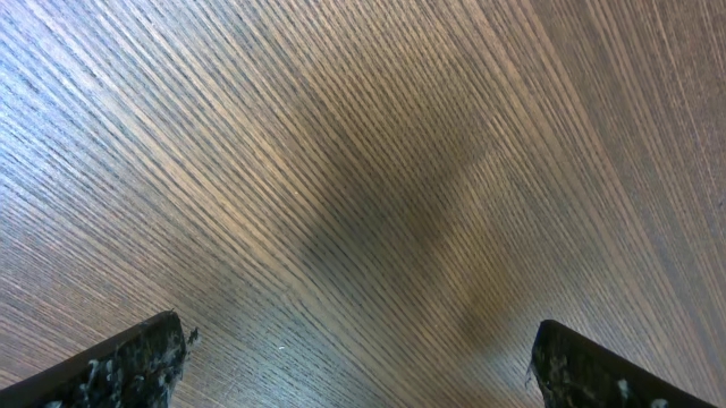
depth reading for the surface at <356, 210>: 13.6 cm.
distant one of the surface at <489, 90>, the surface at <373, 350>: The surface at <373, 350>.
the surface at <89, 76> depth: 10.5 cm.
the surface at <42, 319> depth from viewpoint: 13.2 cm.
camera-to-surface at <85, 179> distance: 11.6 cm.
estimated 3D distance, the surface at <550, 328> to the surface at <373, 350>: 9.3 cm.
